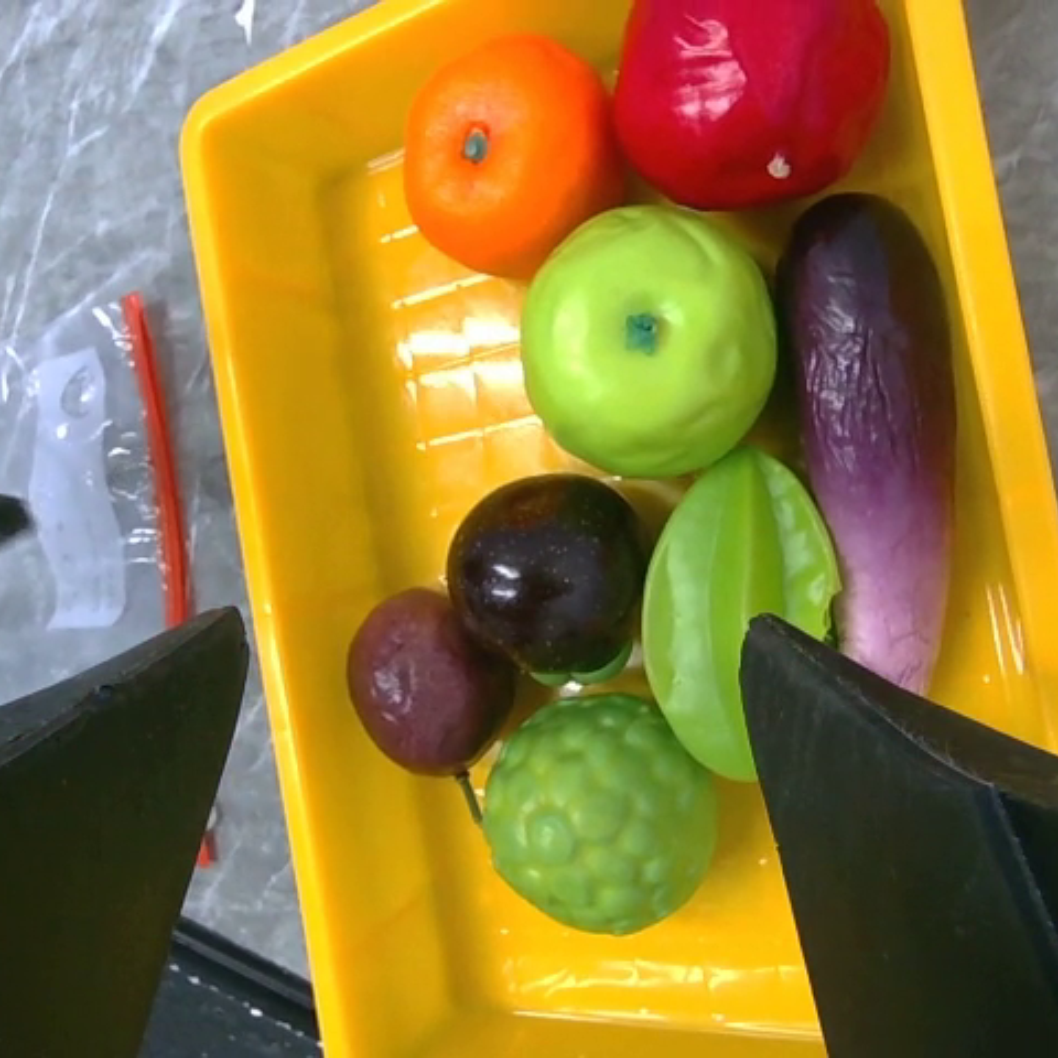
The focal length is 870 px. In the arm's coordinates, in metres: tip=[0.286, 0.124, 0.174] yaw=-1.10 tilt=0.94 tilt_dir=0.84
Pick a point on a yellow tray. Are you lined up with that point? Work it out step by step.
Yellow tray: at (375, 408)
Going straight down, the gripper lands at: (682, 577)
Offset right in the image: about -0.137 m
Offset up in the image: about 0.060 m
Image right, in the arm's axes = (cos(yaw), sin(yaw)) = (cos(-1.10), sin(-1.10)) = (0.454, -0.891)
Image up, in the arm's axes = (-sin(yaw), cos(yaw)) = (0.891, 0.454)
Move = offset right * image right + offset up * image up = -0.137 * (0.454, -0.891) + 0.060 * (0.891, 0.454) = (-0.009, 0.149) m
Goal = tip + move = (0.286, 0.124) + (-0.009, 0.149) = (0.277, 0.273) m
Distance to move = sqrt((-0.009)^2 + 0.149^2) = 0.149 m
Lined up (within 0.02 m)? 0.149 >= 0.02, so no
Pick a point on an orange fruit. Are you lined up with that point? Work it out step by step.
Orange fruit: at (512, 159)
Going straight down, the gripper lands at: (682, 577)
Offset right in the image: about -0.048 m
Offset up in the image: about 0.126 m
Image right, in the arm's axes = (cos(yaw), sin(yaw)) = (cos(-1.10), sin(-1.10)) = (0.454, -0.891)
Image up, in the arm's axes = (-sin(yaw), cos(yaw)) = (0.891, 0.454)
Move = offset right * image right + offset up * image up = -0.048 * (0.454, -0.891) + 0.126 * (0.891, 0.454) = (0.090, 0.100) m
Goal = tip + move = (0.286, 0.124) + (0.090, 0.100) = (0.376, 0.224) m
Distance to move = sqrt(0.090^2 + 0.100^2) = 0.135 m
Lined up (within 0.02 m)? 0.135 >= 0.02, so no
